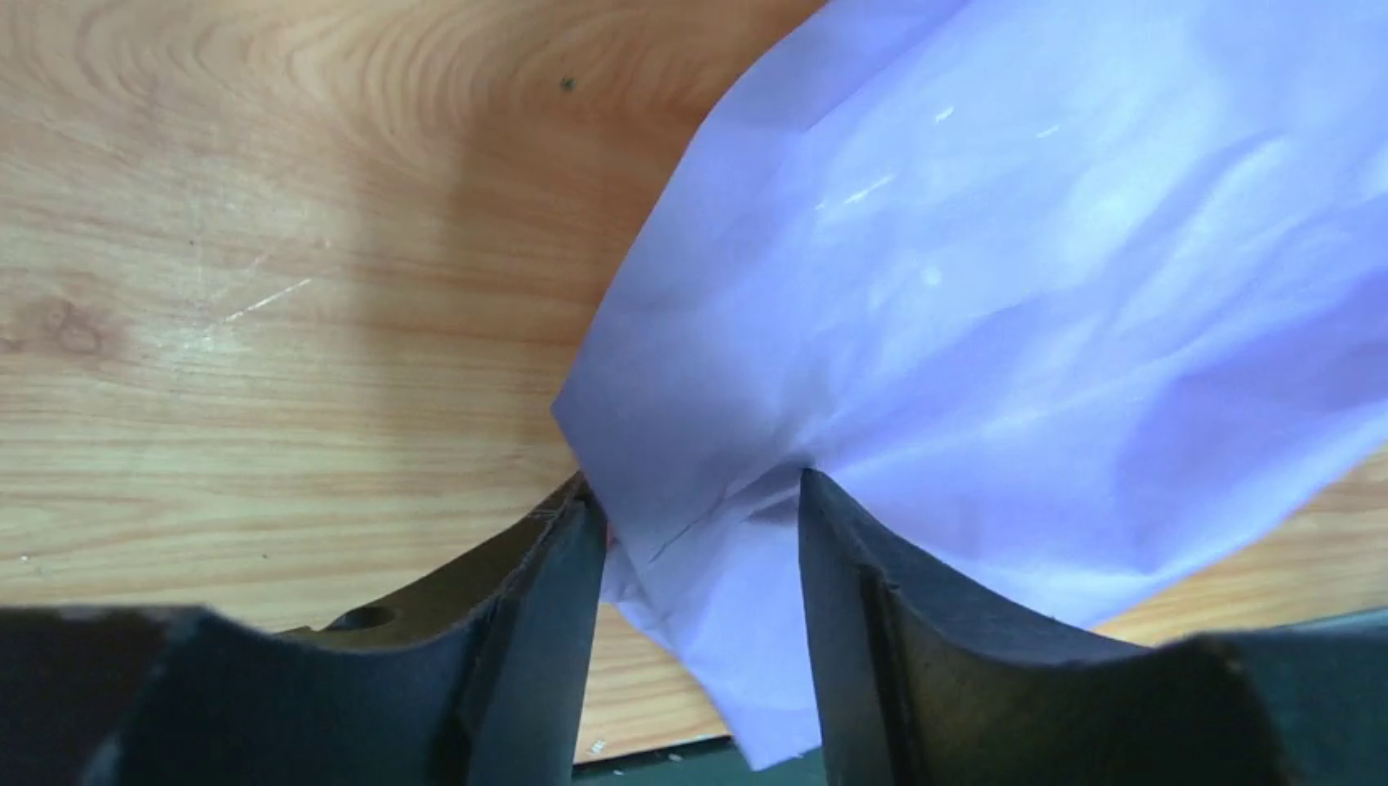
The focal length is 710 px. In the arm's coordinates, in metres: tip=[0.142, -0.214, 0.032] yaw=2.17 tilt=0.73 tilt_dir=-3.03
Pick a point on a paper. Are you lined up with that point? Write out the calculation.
Paper: at (999, 287)
Where the gripper would land if it went straight down: (700, 483)
Offset right in the image ≈ 0.058 m
Offset up in the image ≈ 0.042 m
Image right, in the arm's axes = (cos(yaw), sin(yaw)) = (cos(2.17), sin(2.17)) = (-0.564, 0.826)
Image up, in the arm's axes = (-sin(yaw), cos(yaw)) = (-0.826, -0.564)
Move = offset right × image right + offset up × image up = 0.058 × (-0.564, 0.826) + 0.042 × (-0.826, -0.564) = (-0.067, 0.024) m
Goal = tip + move = (0.142, -0.214) + (-0.067, 0.024) = (0.075, -0.190) m
Length of the move = √((-0.067)² + 0.024²) = 0.071 m
Lined up (within 0.02 m)? 0.071 ≥ 0.02, so no
